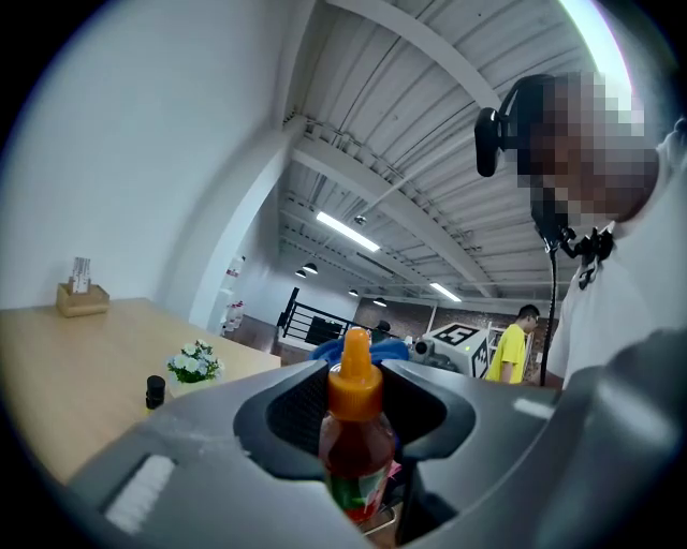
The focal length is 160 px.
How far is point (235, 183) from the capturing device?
1106 mm

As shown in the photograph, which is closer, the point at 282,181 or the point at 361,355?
the point at 361,355

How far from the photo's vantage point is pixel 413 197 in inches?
82.19

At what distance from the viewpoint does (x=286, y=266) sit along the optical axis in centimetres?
446.3

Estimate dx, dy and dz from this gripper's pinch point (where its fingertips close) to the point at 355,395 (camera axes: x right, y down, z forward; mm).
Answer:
(-3, 11, -33)

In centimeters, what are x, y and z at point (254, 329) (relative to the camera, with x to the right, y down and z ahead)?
(-209.7, 119.3, 328.7)

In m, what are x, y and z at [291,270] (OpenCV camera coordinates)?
(-1.611, -0.189, 4.507)

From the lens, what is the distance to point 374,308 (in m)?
5.219

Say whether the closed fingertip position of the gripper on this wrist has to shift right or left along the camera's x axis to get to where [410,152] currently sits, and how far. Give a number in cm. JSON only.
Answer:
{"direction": "right", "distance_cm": 68.6}

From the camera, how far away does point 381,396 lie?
8.3 cm

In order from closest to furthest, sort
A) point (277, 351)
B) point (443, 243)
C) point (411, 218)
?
1. point (411, 218)
2. point (443, 243)
3. point (277, 351)

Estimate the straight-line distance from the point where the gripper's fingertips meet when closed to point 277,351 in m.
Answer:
3.198

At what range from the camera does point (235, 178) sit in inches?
43.43

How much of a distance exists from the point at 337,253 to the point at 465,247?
3285mm

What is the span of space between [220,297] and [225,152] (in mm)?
1509

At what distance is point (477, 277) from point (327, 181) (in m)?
3.379

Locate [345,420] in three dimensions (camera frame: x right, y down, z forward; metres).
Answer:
(-0.001, 0.083, 0.075)

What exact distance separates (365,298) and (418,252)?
2448 mm

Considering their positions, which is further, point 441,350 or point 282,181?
point 282,181

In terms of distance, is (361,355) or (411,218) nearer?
(361,355)

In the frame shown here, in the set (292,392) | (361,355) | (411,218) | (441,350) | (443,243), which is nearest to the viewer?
(292,392)

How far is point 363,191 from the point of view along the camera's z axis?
188.0cm

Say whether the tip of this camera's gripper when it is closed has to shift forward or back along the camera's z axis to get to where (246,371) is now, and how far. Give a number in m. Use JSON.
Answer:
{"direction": "forward", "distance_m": 0.499}

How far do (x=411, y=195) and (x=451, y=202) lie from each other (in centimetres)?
55.5

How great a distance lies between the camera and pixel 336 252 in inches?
186.57

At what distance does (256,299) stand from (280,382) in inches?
188.89

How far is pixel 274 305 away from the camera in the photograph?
428.8 centimetres
